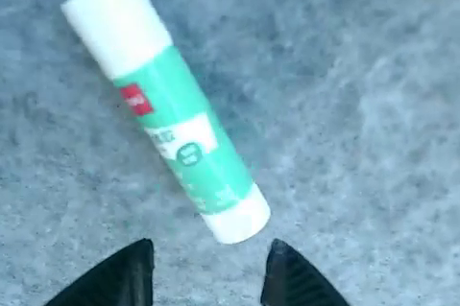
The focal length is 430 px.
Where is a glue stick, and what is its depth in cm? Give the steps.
Location: (165, 107)
Opposite edges: (143, 127), (201, 90)
Size in pixels = sqrt((201 - 143)**2 + (127 - 90)**2) = 69 px
Real size ~ 1.9 cm
Distance from the camera = focal length * real size / size in pixels = 430 * 1.9 / 69 = 11.8 cm
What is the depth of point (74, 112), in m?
0.140
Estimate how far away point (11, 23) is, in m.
0.125
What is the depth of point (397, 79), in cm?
12.1
